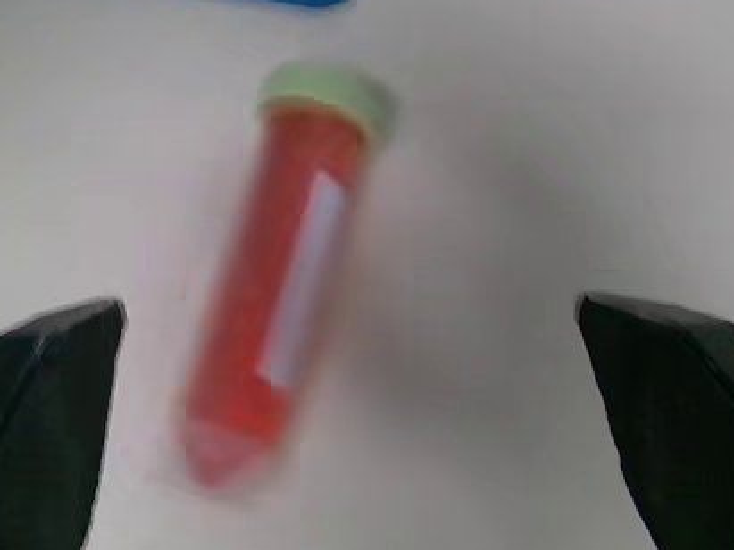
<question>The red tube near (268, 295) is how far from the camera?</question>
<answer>Somewhere near 6.9 inches.</answer>
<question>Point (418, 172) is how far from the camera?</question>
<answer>Somewhere near 8.4 inches.</answer>
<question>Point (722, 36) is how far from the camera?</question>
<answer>Somewhere near 9.3 inches.</answer>
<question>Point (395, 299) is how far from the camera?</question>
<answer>Somewhere near 7.9 inches.</answer>
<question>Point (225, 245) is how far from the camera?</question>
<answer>Somewhere near 7.9 inches.</answer>
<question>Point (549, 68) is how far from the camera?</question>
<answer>Somewhere near 9.0 inches.</answer>
